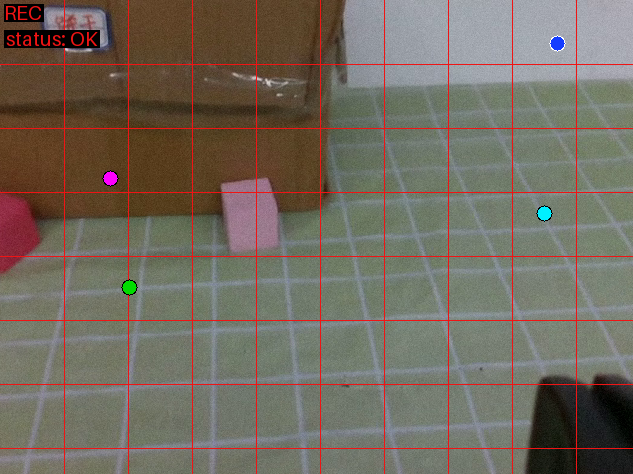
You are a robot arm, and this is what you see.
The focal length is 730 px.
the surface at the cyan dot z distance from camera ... 57.1 cm
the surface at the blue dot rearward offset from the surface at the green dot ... 21.5 cm
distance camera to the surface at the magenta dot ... 51.3 cm
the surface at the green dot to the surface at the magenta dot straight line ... 8.1 cm
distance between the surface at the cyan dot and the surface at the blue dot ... 22.2 cm
